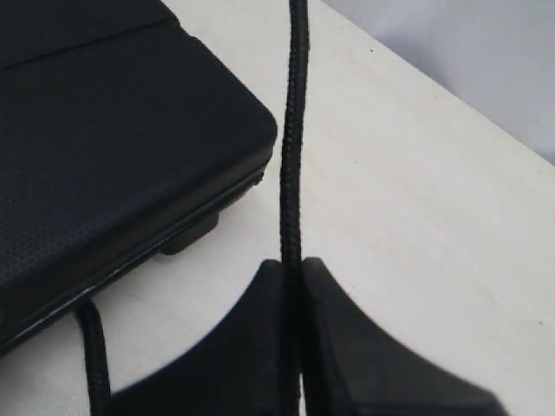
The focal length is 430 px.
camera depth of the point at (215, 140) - 16.6 centimeters.
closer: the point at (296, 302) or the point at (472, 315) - The point at (296, 302).
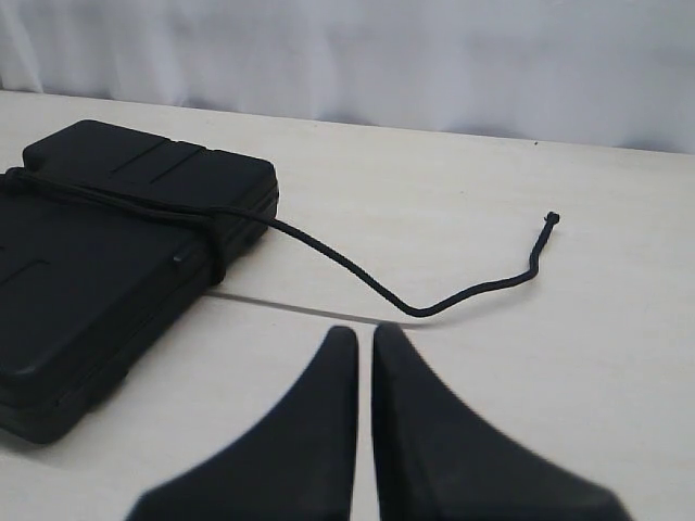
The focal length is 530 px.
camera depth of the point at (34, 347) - 28.6 centimeters.
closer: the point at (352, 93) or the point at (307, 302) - The point at (307, 302).
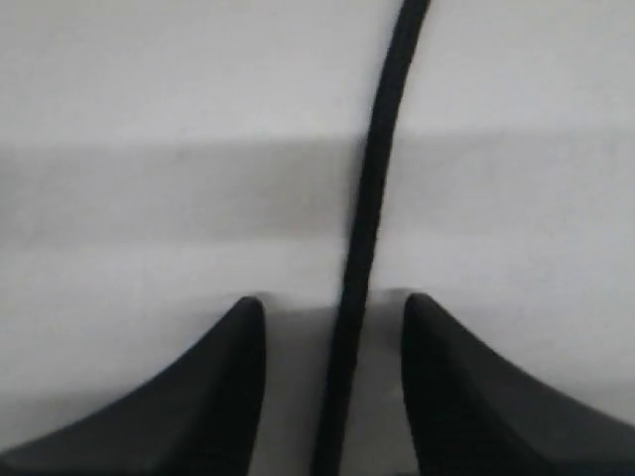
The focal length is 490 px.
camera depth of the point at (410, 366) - 10.9 centimeters.
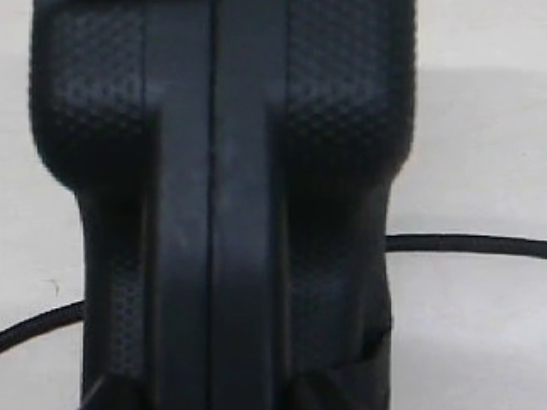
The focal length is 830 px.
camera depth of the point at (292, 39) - 11.4 centimeters.
